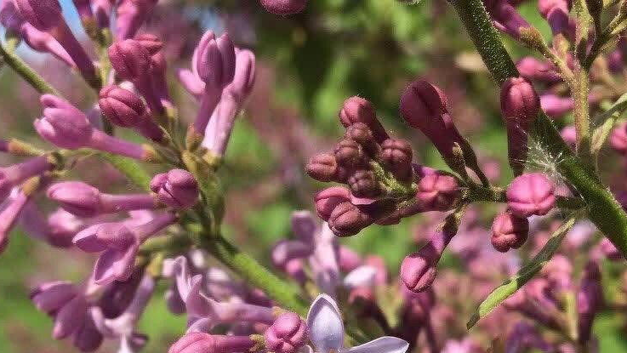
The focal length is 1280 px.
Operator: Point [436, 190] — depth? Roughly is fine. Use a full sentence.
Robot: From where the picture was taken, point [436, 190] is about 5 in away.
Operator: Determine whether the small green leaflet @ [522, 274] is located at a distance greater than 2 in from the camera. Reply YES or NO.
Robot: YES.
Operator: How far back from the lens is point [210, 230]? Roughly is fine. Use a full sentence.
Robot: From the look of it, point [210, 230] is 6 in from the camera.
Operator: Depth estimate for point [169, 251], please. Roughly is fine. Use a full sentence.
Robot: Point [169, 251] sits 7 in from the camera.
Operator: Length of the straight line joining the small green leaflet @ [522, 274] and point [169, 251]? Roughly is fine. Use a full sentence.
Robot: The 3D distance between the small green leaflet @ [522, 274] and point [169, 251] comes to 2 in.
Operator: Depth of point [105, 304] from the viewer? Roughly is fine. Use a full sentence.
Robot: The distance from the camera to point [105, 304] is 7 in.
